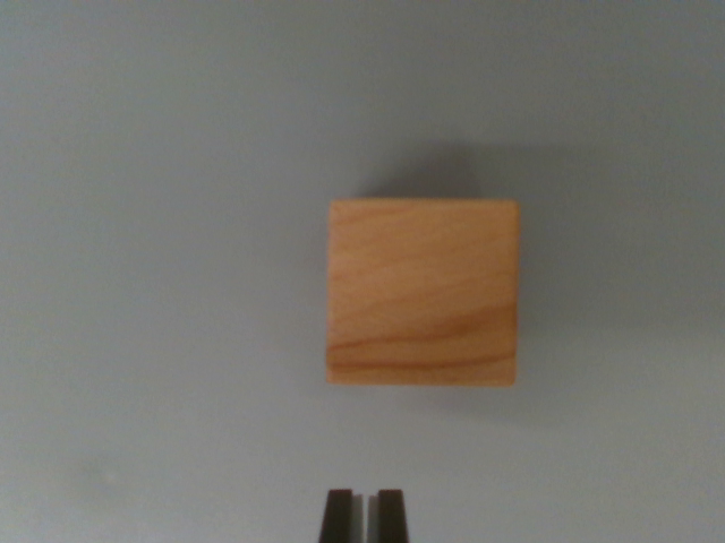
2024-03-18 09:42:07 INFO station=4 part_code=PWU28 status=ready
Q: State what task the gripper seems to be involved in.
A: It seems to be approaching a block, perhaps to pick it up.
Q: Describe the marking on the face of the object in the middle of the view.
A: It has wavy grain lines, with darker bands towards the bottom.
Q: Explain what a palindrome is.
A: A palindrome is a word or phrase that reads the same forwards and backwards, such as 'level'.
Q: In three-dimensional space, how far apart are the point at x=378, y=408 and the light wooden cube near x=421, y=292? Roughly is fine.
A: Approximately 0.06 m.
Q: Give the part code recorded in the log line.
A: PWU28
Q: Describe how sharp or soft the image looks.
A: The image is slightly soft, with a little blur and dim, muted lighting.
